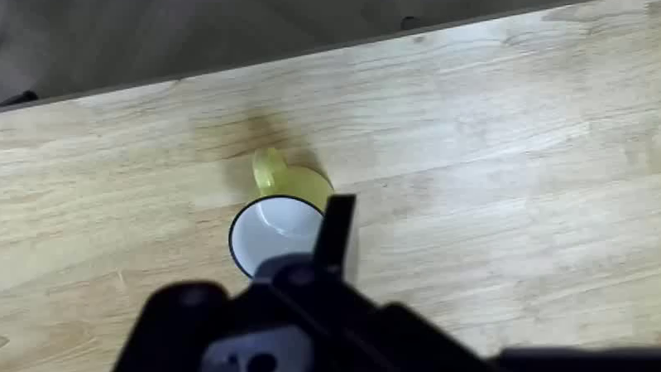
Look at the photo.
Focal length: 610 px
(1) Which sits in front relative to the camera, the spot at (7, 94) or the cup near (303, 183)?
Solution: the cup near (303, 183)
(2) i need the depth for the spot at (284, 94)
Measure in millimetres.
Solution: 593 millimetres
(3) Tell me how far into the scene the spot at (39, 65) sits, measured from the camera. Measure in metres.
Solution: 1.337 metres
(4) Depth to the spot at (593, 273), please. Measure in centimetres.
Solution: 65.2 centimetres
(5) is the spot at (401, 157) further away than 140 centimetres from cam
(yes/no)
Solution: no
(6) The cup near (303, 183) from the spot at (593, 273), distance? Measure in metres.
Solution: 0.341 metres
